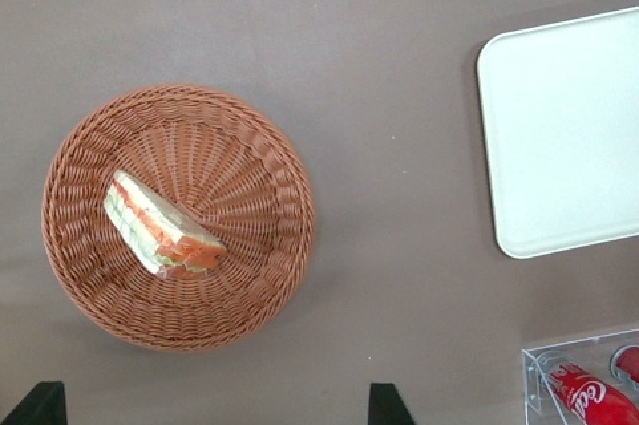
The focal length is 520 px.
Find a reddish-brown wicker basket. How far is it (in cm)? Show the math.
Position in the image: (257, 160)
Edge pixels: (41, 217), (315, 217)
Apparent span = 315 − 41 = 274 px
True span ≈ 29.3 cm
Depth = focal length × true span ÷ apparent span = 520 × 29.3 ÷ 274 = 55.6 cm
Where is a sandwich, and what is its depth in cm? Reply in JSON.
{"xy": [161, 229], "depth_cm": 49.7}
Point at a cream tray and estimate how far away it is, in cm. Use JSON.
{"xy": [589, 140], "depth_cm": 60.7}
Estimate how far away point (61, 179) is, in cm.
54.8
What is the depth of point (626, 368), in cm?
64.1
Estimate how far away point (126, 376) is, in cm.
64.6
